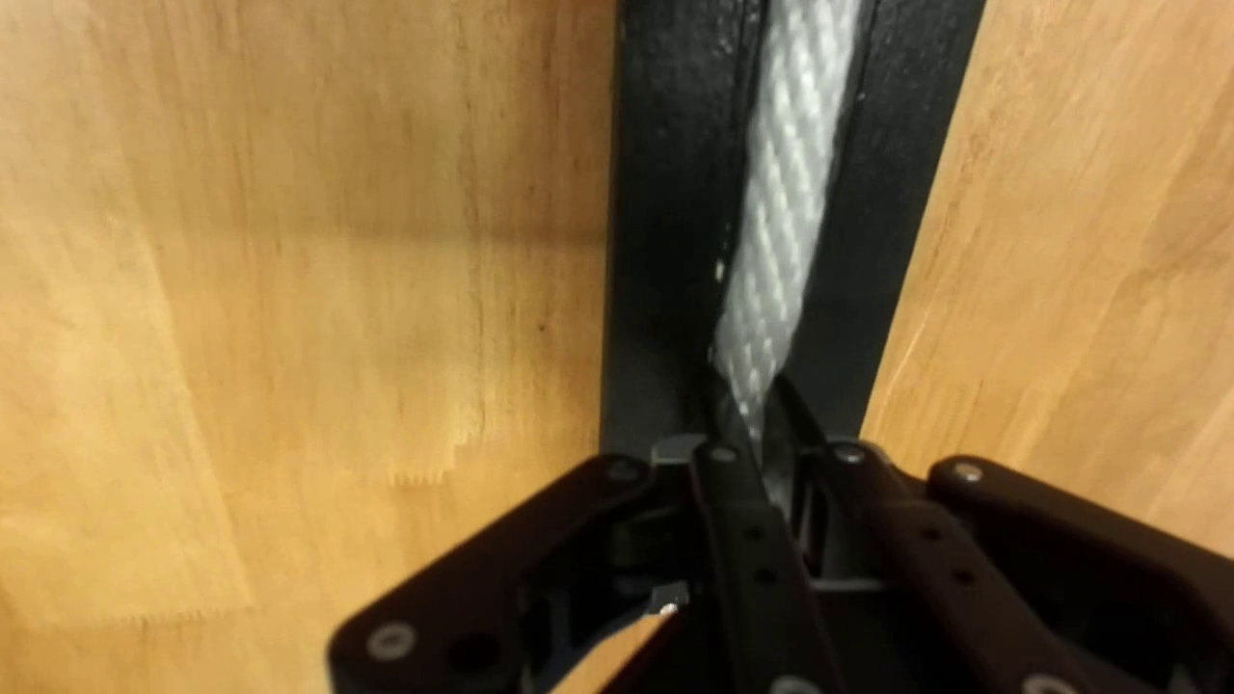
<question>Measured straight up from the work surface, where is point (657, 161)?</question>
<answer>4.5 centimeters.</answer>
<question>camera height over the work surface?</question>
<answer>19.0 centimeters.</answer>
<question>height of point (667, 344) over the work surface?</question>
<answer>4.8 centimeters.</answer>
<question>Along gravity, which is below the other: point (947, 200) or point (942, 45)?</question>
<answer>Point (947, 200).</answer>
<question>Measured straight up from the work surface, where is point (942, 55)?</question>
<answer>5.0 centimeters.</answer>
